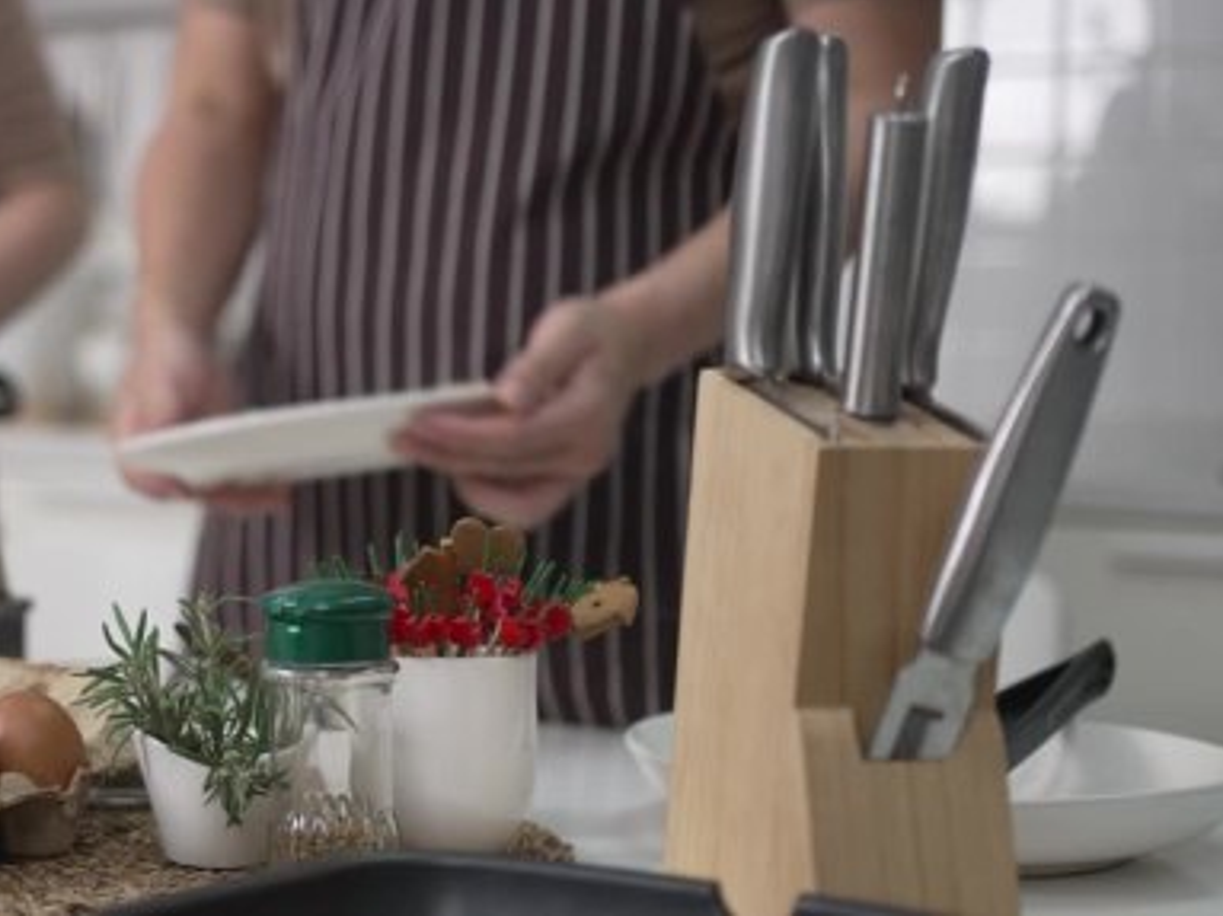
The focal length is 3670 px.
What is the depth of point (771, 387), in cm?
124.0
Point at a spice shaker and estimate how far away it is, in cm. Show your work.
Location: (333, 716)
Opposite edges: (327, 579), (336, 853)
Apparent size = √((336 - 327)² + (853 - 579)²) = 274 px
Physical size ≈ 9.7 cm
Depth = focal length × physical size / apparent size = 3670 × 9.7 / 274 = 129.9 cm
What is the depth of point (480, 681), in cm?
134.0
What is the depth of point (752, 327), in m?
1.236
